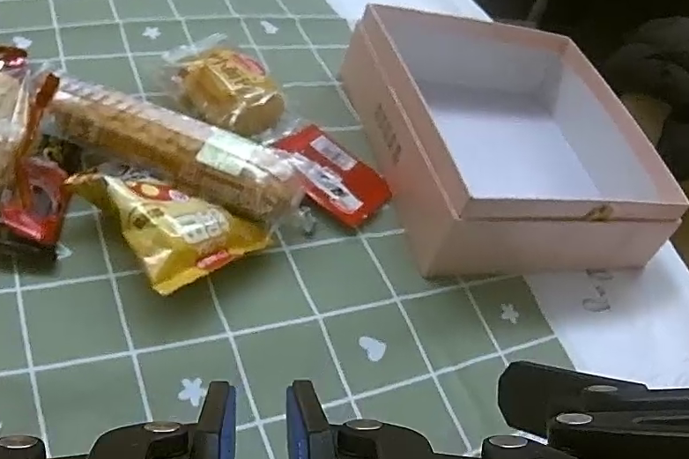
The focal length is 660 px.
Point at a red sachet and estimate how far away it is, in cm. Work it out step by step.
Pixel: (334, 175)
Edges: (280, 136), (374, 213)
Apparent span = sqrt((374 - 280)^2 + (213 - 136)^2) = 122 px
Actual span: about 7.8 cm
Distance from the camera = focal length * actual span / apparent span = 660 * 7.8 / 122 = 42.2 cm
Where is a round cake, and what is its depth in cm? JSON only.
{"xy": [228, 87], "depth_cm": 41.1}
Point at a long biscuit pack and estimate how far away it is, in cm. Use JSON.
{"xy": [163, 144], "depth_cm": 35.9}
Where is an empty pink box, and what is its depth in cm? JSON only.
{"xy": [506, 200], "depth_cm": 34.4}
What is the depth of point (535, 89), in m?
0.527
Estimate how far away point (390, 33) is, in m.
0.467
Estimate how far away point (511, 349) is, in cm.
36.2
